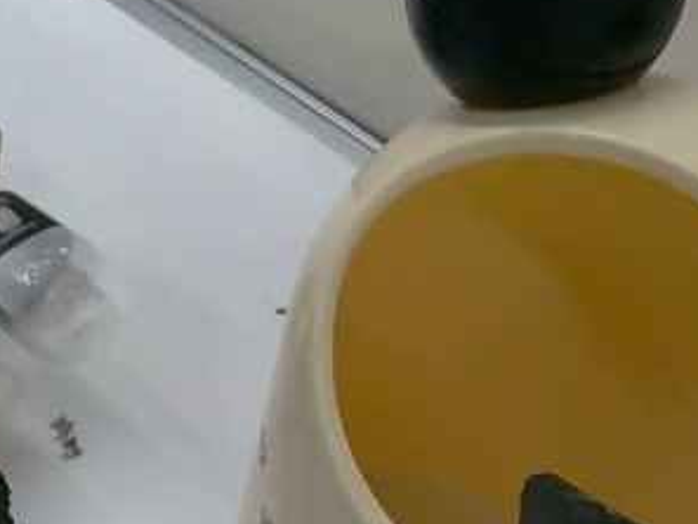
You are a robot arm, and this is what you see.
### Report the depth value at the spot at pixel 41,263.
About 21.3 in.

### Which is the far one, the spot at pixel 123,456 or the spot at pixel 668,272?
The spot at pixel 123,456.

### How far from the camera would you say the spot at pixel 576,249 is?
About 11.9 in.

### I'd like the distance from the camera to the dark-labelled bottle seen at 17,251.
About 21.2 in.

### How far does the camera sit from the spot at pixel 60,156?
About 26.4 in.

